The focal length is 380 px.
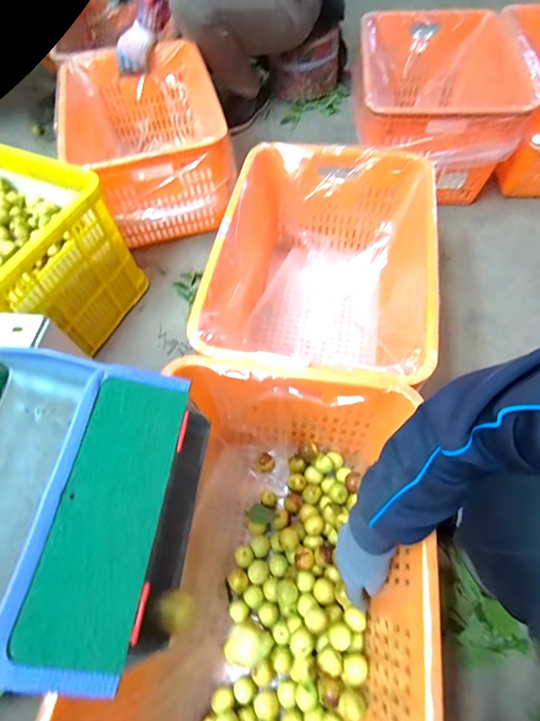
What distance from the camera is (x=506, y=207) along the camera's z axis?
40.98 inches

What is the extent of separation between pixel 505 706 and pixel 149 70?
1578mm

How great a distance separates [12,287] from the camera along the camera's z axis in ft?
2.15

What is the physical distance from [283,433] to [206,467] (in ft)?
0.51

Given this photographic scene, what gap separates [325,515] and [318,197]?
2.194ft

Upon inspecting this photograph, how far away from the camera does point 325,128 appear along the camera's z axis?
1.33 metres

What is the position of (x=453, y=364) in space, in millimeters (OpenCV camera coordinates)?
(413, 9, 843)

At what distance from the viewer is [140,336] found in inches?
35.72

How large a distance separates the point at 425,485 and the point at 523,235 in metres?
0.94

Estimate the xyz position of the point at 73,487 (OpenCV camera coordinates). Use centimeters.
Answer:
(-16.3, 10.5, 31.1)

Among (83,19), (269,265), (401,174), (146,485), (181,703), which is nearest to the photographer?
(146,485)

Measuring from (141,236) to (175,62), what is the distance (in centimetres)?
54.7

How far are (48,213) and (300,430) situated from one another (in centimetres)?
69.9

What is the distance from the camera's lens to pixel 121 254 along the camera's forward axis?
0.85 m

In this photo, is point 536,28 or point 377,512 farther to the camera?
point 536,28

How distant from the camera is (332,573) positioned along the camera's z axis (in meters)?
0.59

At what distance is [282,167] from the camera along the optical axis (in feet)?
2.62

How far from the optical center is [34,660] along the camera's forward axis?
258 mm

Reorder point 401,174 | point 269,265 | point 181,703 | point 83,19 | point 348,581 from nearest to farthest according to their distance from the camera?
point 348,581 < point 181,703 < point 401,174 < point 269,265 < point 83,19

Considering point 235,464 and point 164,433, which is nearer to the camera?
point 164,433

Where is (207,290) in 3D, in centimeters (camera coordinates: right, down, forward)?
(-10.4, -11.7, 62.4)

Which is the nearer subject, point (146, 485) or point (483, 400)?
point (483, 400)

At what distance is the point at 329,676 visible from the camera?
0.52 metres
